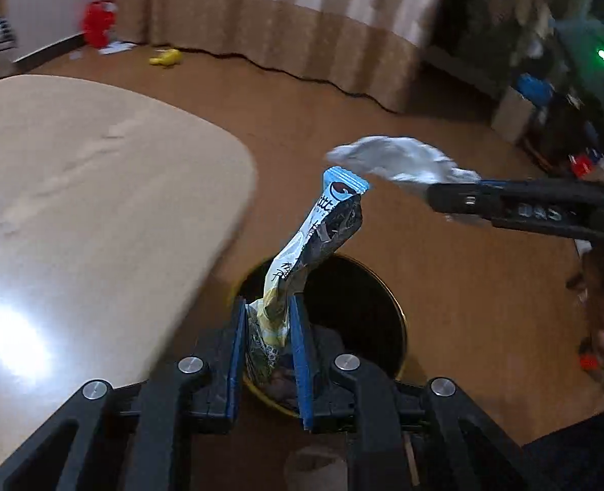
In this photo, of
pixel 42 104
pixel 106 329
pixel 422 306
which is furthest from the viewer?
pixel 422 306

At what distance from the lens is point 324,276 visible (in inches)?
19.36

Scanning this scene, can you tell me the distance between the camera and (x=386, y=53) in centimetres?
137.5

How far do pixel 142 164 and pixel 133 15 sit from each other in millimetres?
2053

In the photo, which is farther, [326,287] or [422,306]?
[422,306]

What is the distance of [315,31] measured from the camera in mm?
1353

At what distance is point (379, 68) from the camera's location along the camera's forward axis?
1.450 m

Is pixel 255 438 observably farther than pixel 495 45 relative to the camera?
No

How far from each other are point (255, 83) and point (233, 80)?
11.5 centimetres

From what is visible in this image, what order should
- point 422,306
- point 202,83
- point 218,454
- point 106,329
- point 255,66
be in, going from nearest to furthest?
point 106,329, point 218,454, point 422,306, point 202,83, point 255,66

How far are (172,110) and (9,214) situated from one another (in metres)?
0.191

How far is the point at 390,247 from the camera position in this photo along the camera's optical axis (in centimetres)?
89.5

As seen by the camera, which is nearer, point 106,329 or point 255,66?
point 106,329

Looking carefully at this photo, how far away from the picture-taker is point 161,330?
0.145 metres

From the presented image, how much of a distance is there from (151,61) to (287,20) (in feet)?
2.560

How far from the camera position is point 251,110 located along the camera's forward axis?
1214 mm

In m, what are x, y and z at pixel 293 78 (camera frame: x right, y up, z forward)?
(-0.030, 0.916, 1.551)

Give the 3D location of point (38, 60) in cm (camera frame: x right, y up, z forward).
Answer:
(-161.9, 115.5, 116.6)

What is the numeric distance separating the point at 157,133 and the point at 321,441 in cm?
57.8

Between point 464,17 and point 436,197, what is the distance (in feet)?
7.797

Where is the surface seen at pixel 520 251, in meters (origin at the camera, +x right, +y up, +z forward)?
(0.928, -0.038, 1.086)

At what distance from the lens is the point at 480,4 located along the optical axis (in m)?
1.425

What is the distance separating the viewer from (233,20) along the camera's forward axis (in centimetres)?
141.5
